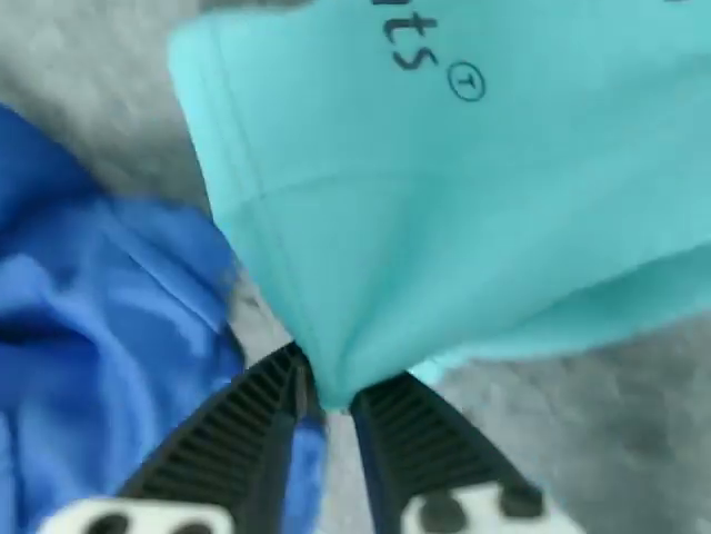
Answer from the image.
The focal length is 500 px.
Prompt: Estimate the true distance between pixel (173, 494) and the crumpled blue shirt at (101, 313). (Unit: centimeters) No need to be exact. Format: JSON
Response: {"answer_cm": 7}

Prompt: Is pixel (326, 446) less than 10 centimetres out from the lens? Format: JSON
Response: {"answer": false}

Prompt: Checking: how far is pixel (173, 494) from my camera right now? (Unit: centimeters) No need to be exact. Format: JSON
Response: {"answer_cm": 8}

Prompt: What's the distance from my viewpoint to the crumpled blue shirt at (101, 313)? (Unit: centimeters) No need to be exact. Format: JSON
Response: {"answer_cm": 13}

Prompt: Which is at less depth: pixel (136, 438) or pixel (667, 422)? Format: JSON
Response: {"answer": "pixel (136, 438)"}

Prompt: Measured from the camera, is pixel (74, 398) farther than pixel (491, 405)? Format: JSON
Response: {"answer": false}

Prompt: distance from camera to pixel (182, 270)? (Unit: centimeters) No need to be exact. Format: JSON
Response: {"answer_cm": 14}

